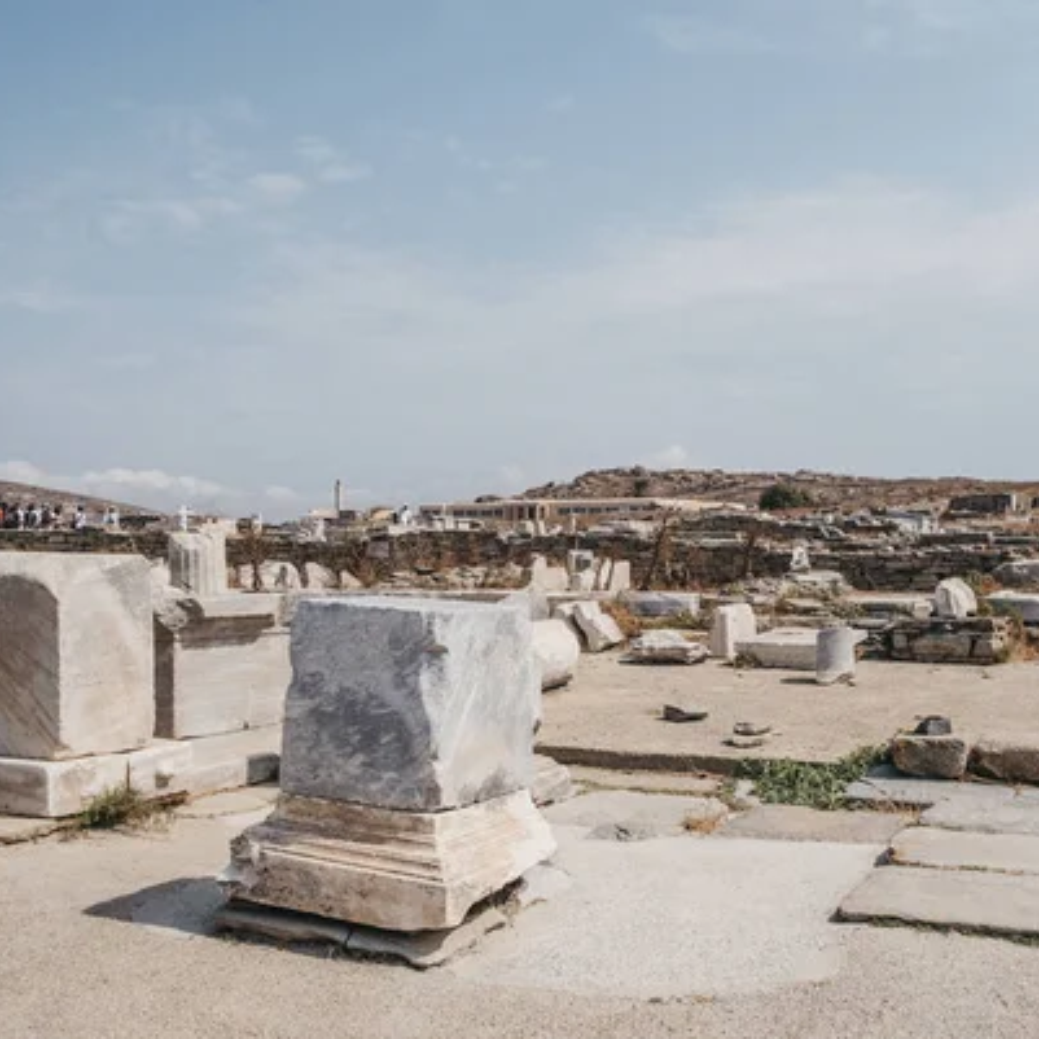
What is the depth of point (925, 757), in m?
6.395
